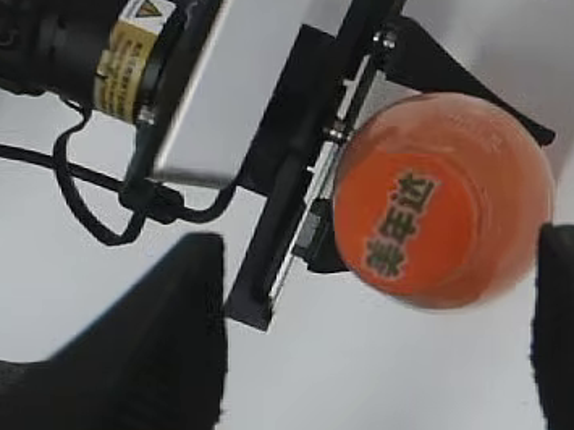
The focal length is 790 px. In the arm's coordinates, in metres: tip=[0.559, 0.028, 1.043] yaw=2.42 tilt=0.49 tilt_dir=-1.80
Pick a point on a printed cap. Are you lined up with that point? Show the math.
Printed cap: at (403, 207)
Going straight down, the gripper lands at: (425, 252)
Offset right in the image ≈ -0.004 m
Offset up in the image ≈ 0.008 m
Image right, in the arm's axes = (cos(yaw), sin(yaw)) = (cos(2.42), sin(2.42)) = (-0.751, 0.661)
Image up, in the arm's axes = (-sin(yaw), cos(yaw)) = (-0.661, -0.751)
Move = offset right × image right + offset up × image up = -0.004 × (-0.751, 0.661) + 0.008 × (-0.661, -0.751) = (-0.002, -0.009) m
Goal = tip + move = (0.559, 0.028) + (-0.002, -0.009) = (0.557, 0.019) m
Length of the move = √((-0.002)² + (-0.009)²) = 0.009 m
Lined up (within 0.02 m)? 0.009 < 0.02, so yes
